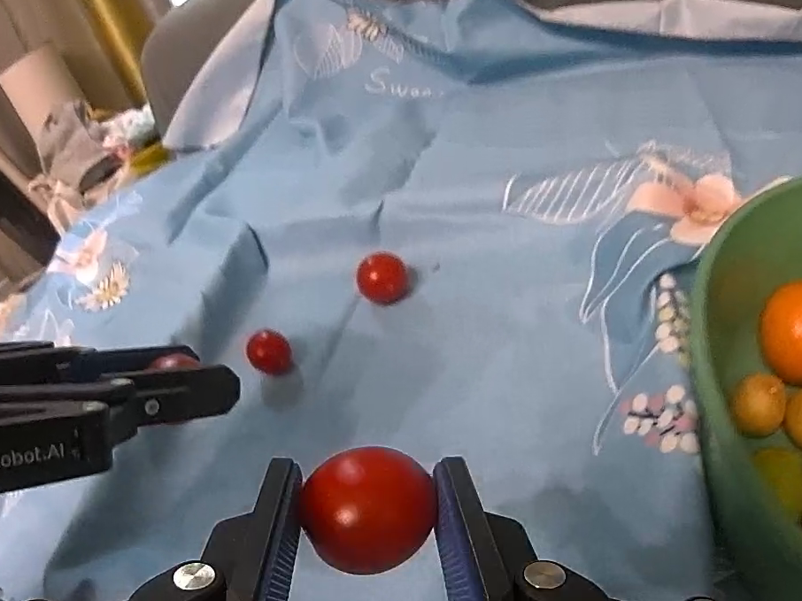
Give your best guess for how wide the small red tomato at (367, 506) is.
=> 28 millimeters
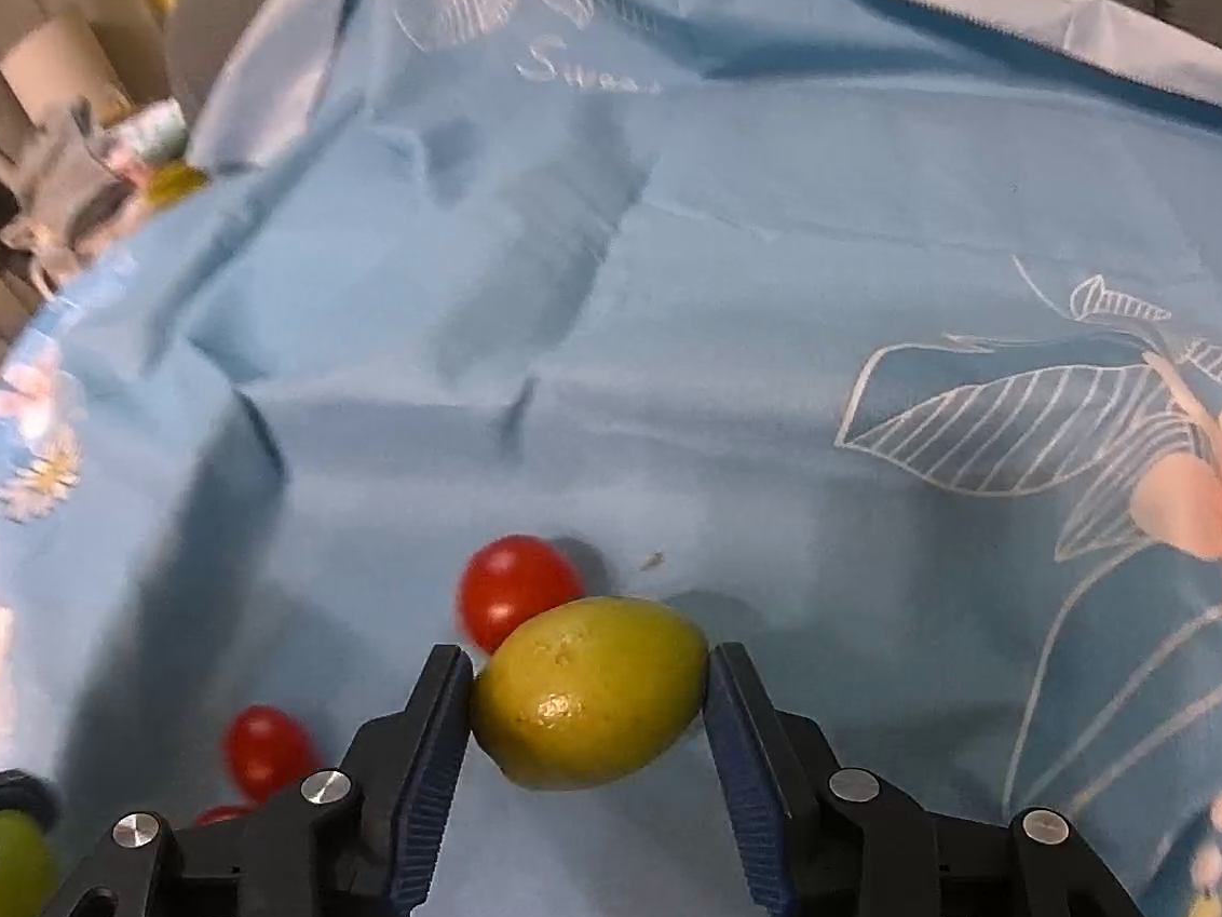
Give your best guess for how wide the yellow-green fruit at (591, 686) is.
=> 39 millimeters
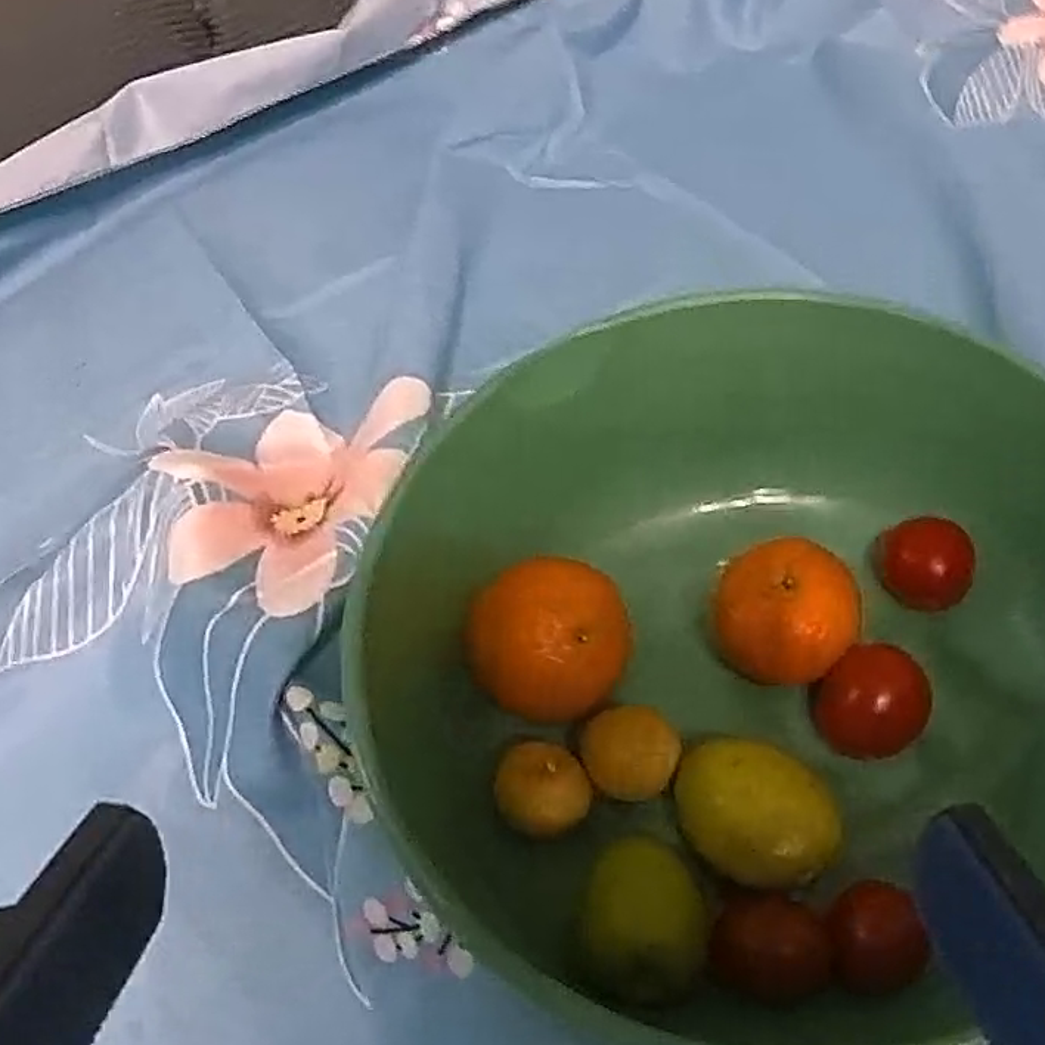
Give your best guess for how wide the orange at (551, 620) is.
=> 45 millimeters
